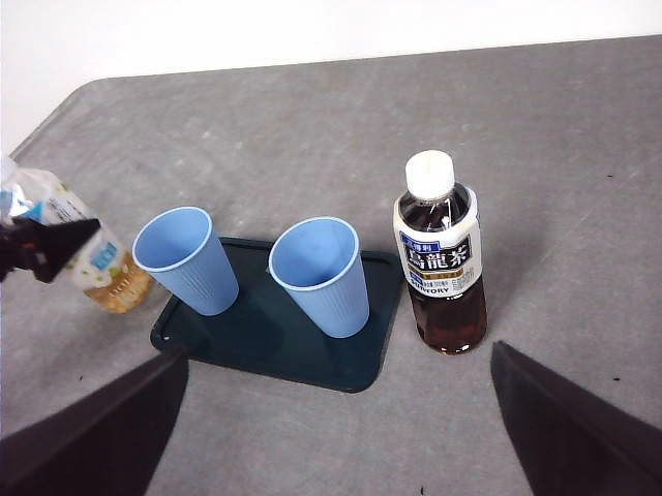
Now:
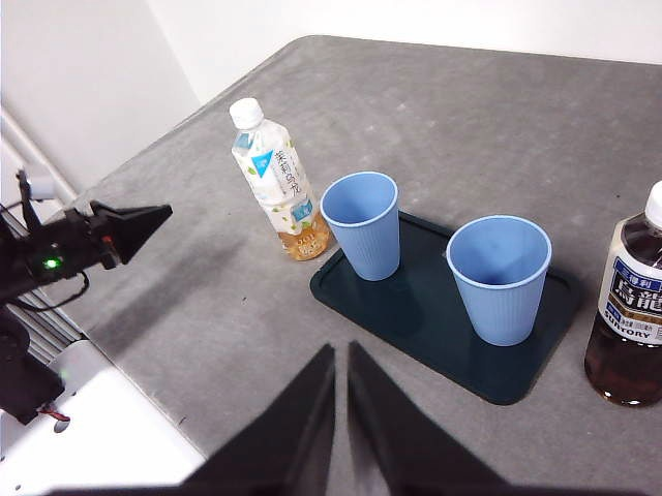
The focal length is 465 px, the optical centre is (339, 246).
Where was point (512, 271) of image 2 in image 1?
[337, 265]
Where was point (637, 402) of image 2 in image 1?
[467, 346]
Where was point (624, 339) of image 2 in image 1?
[432, 298]
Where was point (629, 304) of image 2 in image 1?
[423, 268]
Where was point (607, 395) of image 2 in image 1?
[442, 349]
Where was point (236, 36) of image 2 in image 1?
[10, 96]
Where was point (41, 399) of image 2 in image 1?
out of view
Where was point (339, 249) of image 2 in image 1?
[172, 294]
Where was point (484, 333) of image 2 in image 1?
[330, 330]
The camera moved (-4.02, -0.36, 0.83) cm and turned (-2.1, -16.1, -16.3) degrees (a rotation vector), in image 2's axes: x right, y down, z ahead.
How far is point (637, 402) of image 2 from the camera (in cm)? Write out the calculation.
In image 1: (467, 346)
Lens distortion: small
Corrected for the turn = (467, 346) rotated by (2.1, 16.1, 16.3) degrees = (583, 394)
Parallax in x = 583 - 637 = -54 px
Pixels from centre = 583 - 339 = 244 px
Depth = (focal length * move right - pixels from centre * move ahead) / parallax = (465 * (-4.02) - 244 * 0.83) / (-54) = (-1869.3 - 202.52) / (-54) = -2071.82 / (-54) = 38.4 cm
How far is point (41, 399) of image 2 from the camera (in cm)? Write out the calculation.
In image 1: out of view, so can't triangulate
Depth ≈ 53.5 cm
